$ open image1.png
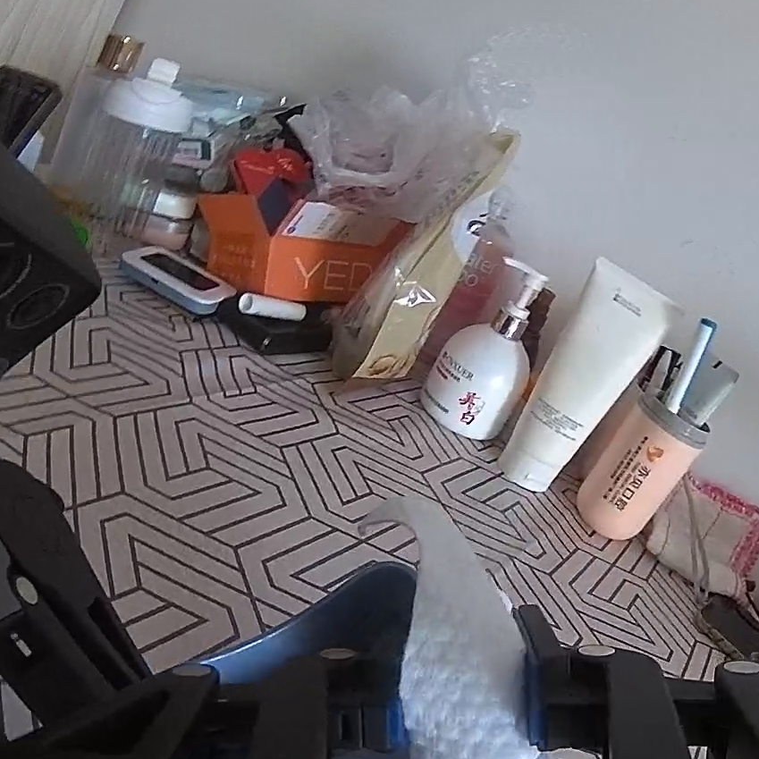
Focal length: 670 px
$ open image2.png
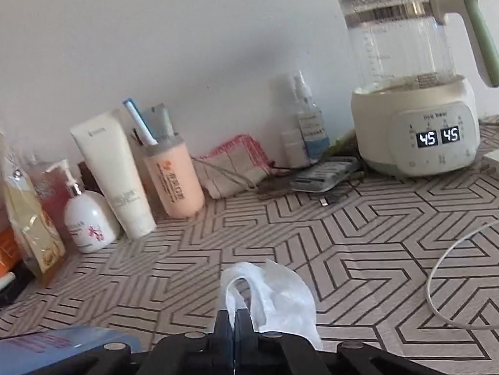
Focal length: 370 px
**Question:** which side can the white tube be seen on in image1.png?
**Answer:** right

